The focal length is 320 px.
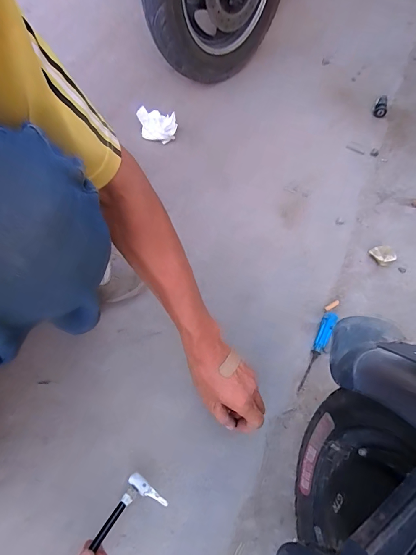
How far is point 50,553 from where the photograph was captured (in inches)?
16.87

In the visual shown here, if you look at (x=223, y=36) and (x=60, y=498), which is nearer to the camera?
(x=60, y=498)

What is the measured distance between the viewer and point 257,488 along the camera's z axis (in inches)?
18.64

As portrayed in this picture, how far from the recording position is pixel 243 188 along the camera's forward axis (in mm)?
712

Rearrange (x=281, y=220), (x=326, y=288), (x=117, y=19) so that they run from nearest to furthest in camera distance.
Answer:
(x=326, y=288) < (x=281, y=220) < (x=117, y=19)

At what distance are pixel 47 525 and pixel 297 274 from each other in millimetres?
572

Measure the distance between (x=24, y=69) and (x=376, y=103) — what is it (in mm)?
827

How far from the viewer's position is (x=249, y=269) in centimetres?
62.8

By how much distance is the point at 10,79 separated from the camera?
9.17 inches

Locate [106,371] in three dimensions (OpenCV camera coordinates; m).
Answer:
(-0.176, 0.163, 0.542)

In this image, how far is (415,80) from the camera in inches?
34.43

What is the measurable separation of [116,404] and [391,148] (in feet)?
2.659

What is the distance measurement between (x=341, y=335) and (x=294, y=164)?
1.639 ft

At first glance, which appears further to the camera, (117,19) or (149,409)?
(117,19)

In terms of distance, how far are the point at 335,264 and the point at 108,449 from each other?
1.718 feet

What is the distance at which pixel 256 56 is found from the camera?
0.863m

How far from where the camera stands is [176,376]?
54.0cm

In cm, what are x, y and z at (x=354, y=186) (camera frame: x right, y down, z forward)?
(31.3, -19.2, 71.0)

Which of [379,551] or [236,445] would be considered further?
[236,445]

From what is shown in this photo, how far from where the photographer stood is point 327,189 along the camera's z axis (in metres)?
0.702

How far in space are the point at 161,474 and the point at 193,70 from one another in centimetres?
82.1

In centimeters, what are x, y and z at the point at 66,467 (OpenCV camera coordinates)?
(-22.1, 29.8, 48.2)

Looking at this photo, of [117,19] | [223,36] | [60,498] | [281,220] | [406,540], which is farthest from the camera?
[117,19]
